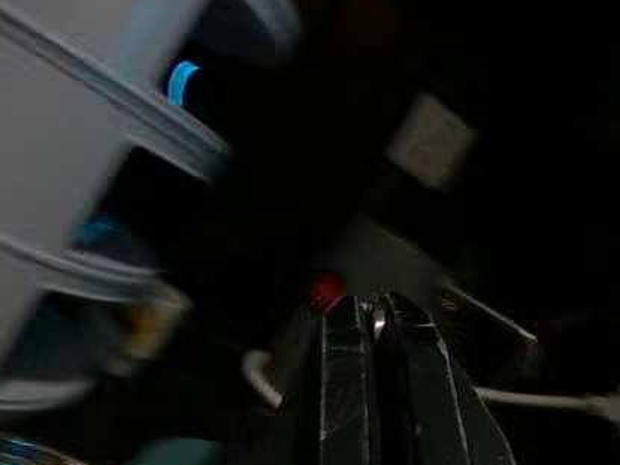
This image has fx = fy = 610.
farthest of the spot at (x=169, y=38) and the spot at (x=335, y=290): spot at (x=335, y=290)
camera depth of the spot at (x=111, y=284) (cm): 39.8
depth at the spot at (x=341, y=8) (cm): 76.8
